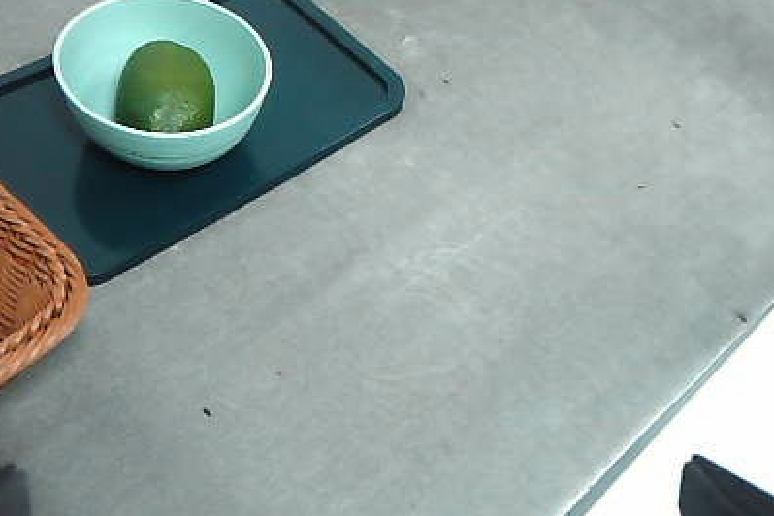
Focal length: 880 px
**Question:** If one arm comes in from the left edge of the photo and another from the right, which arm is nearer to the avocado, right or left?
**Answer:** Left

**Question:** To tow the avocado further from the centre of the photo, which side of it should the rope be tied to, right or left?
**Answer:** Left

